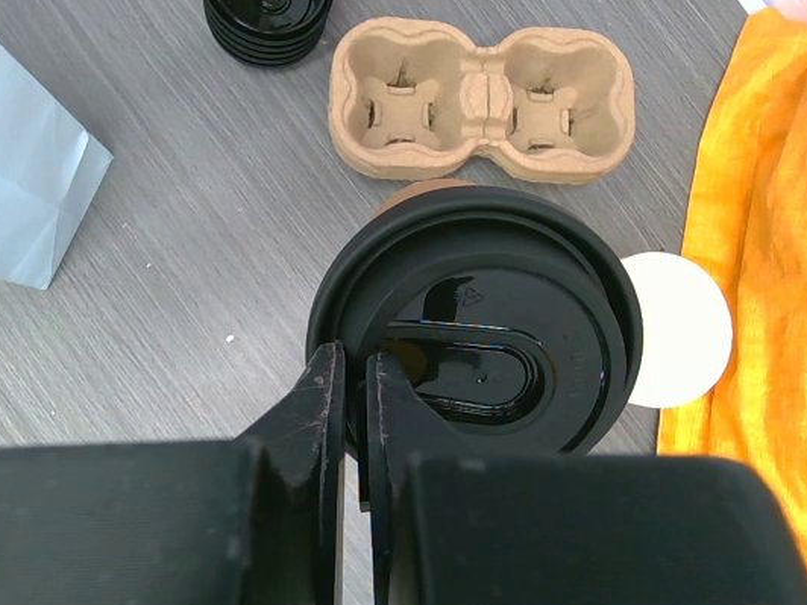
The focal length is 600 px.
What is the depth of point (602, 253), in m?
0.146
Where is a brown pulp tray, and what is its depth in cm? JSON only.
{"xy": [423, 99], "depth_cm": 44.5}
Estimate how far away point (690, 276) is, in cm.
34.1
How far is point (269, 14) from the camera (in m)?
0.413
